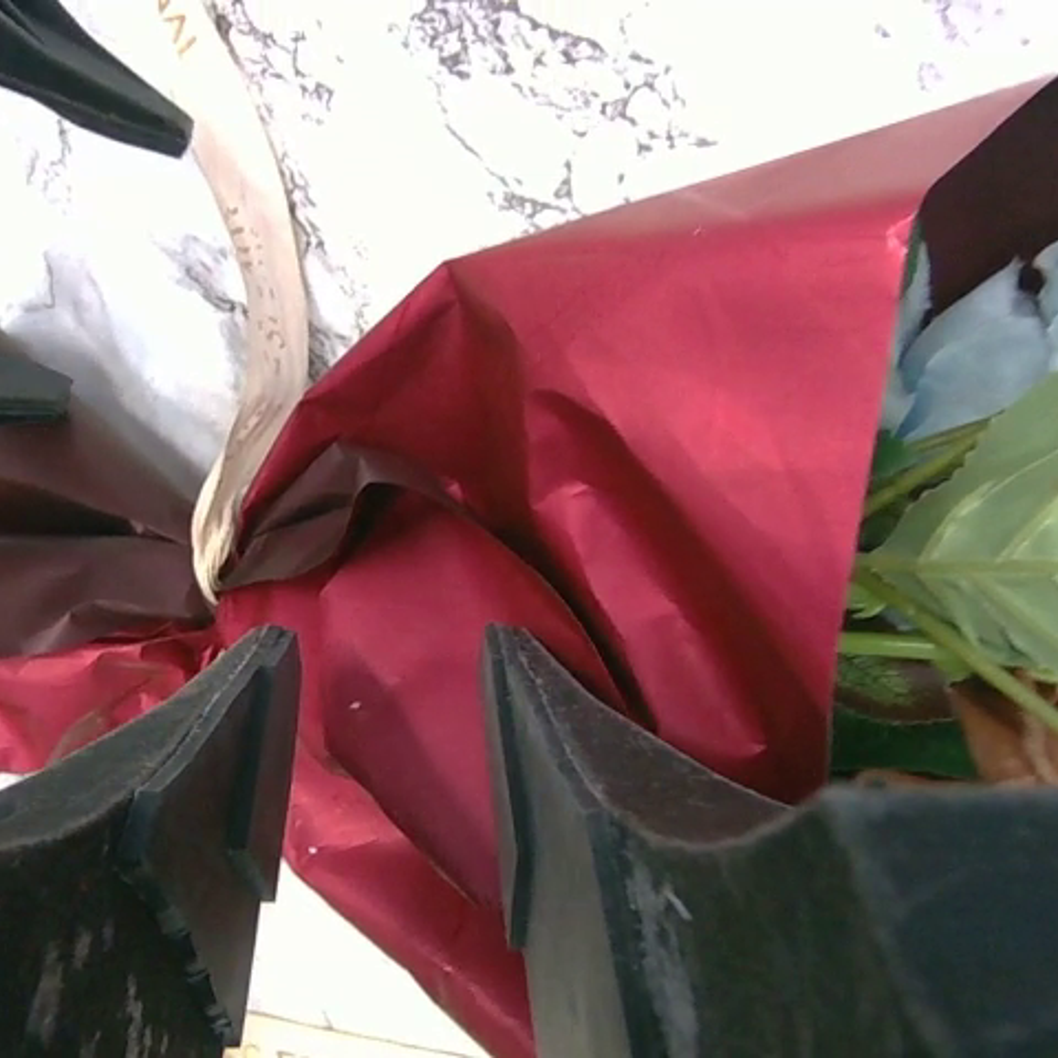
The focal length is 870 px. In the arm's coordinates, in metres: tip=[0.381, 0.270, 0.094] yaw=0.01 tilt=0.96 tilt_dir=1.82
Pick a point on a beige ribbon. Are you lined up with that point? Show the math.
Beige ribbon: pixel (206, 82)
Where the gripper would land if lowered vertically: (413, 642)
Gap right in the picture ≈ -0.083 m
Gap up in the picture ≈ 0.159 m
Picture right, in the arm's axes = (cos(yaw), sin(yaw)) = (cos(0.01), sin(0.01)) = (1.000, 0.010)
Picture up, in the arm's axes = (-sin(yaw), cos(yaw)) = (-0.010, 1.000)
Move = gap right × picture right + gap up × picture up = -0.083 × (1.000, 0.010) + 0.159 × (-0.010, 1.000) = (-0.085, 0.158) m
New position = tip + move = (0.381, 0.270) + (-0.085, 0.158) = (0.296, 0.428) m
Length of the move = √((-0.085)² + 0.158²) = 0.179 m
Lined up (within 0.02 m)? 0.179 ≥ 0.02, so no
